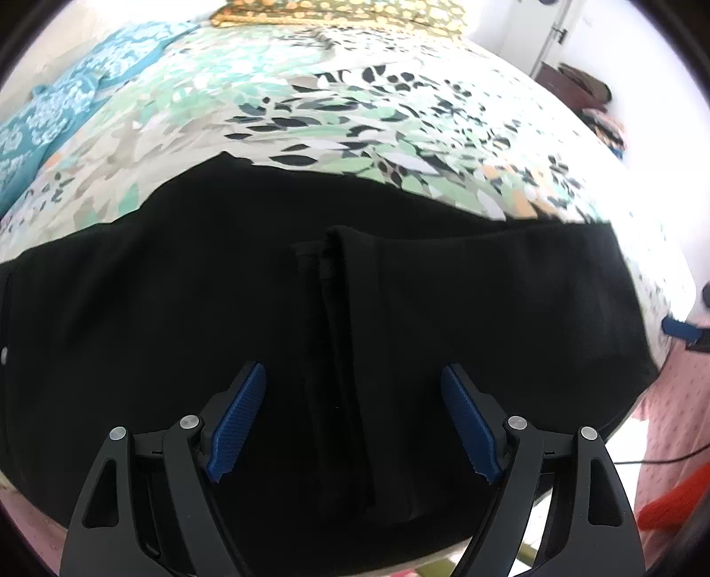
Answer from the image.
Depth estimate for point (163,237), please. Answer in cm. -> 12
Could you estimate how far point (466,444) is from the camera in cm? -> 8
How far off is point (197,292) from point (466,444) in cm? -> 13
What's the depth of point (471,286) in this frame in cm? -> 13
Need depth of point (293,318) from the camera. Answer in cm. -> 12
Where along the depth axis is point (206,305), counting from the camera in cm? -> 11
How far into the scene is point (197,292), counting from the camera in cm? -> 12
